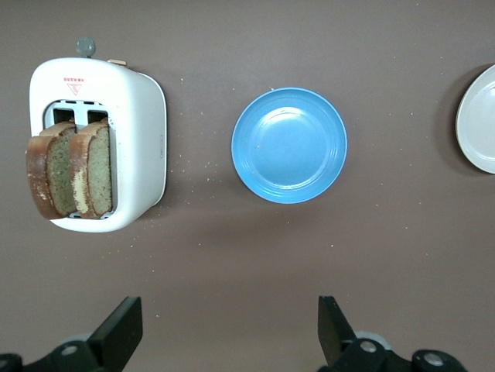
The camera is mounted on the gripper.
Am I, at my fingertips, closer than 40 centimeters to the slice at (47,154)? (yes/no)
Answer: yes
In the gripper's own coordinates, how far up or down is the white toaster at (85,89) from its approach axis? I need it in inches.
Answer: up 6.5
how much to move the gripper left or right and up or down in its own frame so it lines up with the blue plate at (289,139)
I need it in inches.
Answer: right 3.1, up 4.7
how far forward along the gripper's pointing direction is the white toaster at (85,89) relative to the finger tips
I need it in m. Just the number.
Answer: 0.207
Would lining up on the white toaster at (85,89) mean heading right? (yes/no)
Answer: no
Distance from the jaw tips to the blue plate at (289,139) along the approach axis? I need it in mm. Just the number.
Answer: 376
